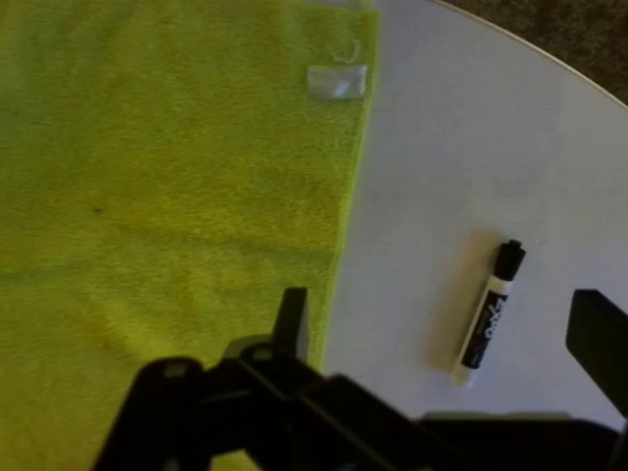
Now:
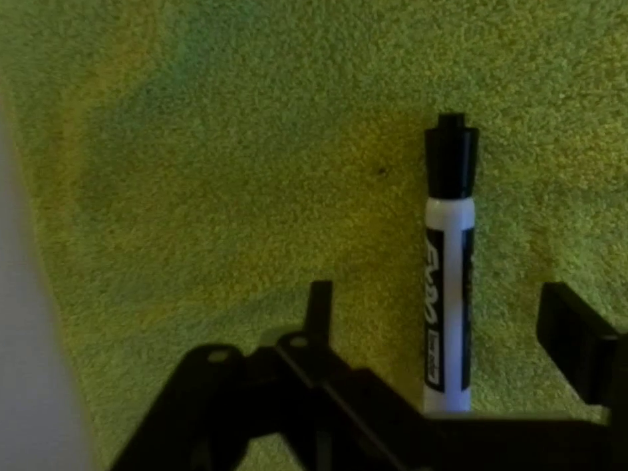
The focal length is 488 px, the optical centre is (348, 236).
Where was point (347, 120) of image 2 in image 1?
[78, 177]
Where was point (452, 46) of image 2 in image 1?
[141, 152]
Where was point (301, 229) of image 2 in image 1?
[43, 233]
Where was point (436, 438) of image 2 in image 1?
on the gripper
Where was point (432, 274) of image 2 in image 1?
moved
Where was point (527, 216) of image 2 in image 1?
[178, 246]
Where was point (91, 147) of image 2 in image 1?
out of view
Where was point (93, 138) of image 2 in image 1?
out of view
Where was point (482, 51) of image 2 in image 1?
[158, 158]
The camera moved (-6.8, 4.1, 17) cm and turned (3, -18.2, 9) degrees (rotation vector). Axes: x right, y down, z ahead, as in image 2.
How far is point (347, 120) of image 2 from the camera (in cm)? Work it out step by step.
In image 1: (78, 177)
Lens distortion: small
With the camera's turn undone = (78, 177) rotated by (-3, 18.2, -9) degrees = (252, 235)
Shift in y = 235 − 120 = 115 px
Pixels from centre = 235 − 236 = -1 px
Depth = (focal length × move down − pixels from centre × move ahead) / shift = (488 × 4.1 − (-1) × 17) / 115 = (2000.8 − (-17)) / 115 = 2017.8 / 115 = 17.5 cm
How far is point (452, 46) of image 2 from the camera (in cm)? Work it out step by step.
In image 1: (141, 152)
Lens distortion: small
With the camera's turn undone = (141, 152) rotated by (-3, 18.2, -9) degrees = (300, 203)
Shift in y = 203 − 46 = 157 px
Pixels from centre = 203 − 236 = -33 px
Depth = (focal length × move down − pixels from centre × move ahead) / shift = (488 × 4.1 − (-33) × 17) / 157 = (2000.8 − (-561)) / 157 = 2561.8 / 157 = 16.3 cm
